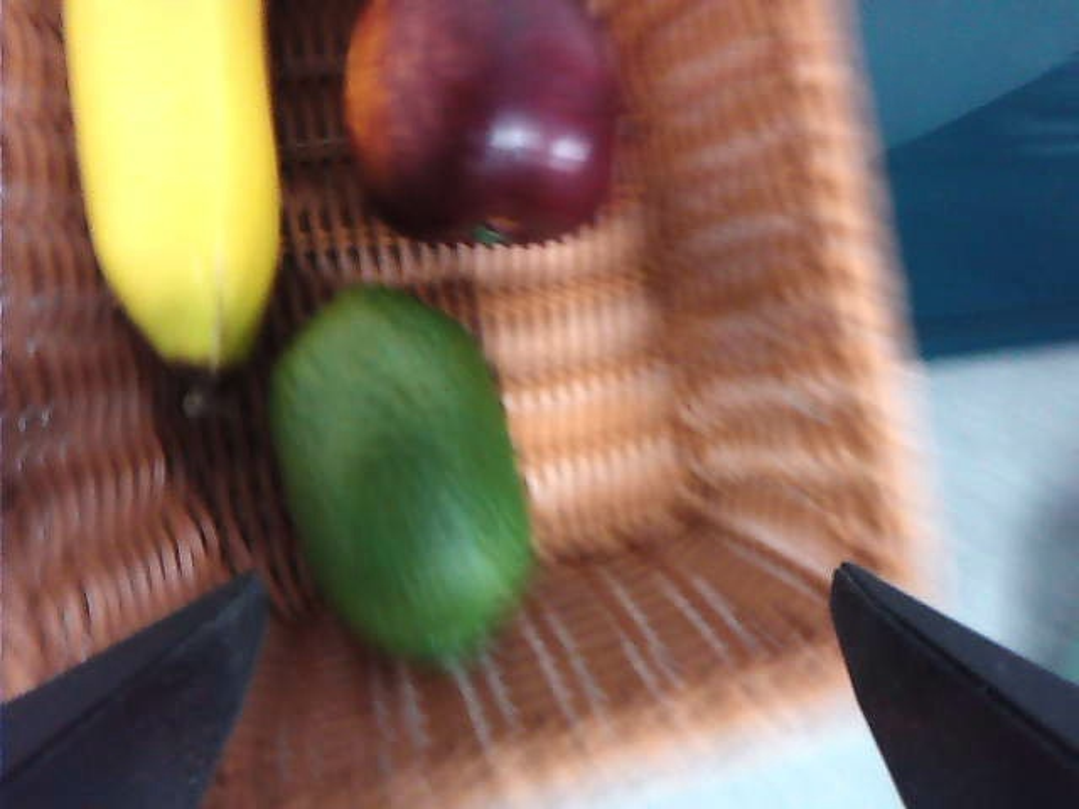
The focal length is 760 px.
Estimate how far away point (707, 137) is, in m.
0.199
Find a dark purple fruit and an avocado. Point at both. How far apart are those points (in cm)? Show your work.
Dark purple fruit: pixel (489, 110), depth ≈ 15.2 cm
Avocado: pixel (398, 472), depth ≈ 15.6 cm
Offset in the image plane ≈ 7.5 cm
Depth offset = 15.6 - 15.2 = 0.4 cm
Distance = √(offset in the image plane² + depth offset²) = √(7.5² + 0.4²) = 7.5 cm
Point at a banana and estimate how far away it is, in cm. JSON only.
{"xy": [171, 171], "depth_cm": 15.3}
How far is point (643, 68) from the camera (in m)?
0.213
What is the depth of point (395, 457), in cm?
15.6
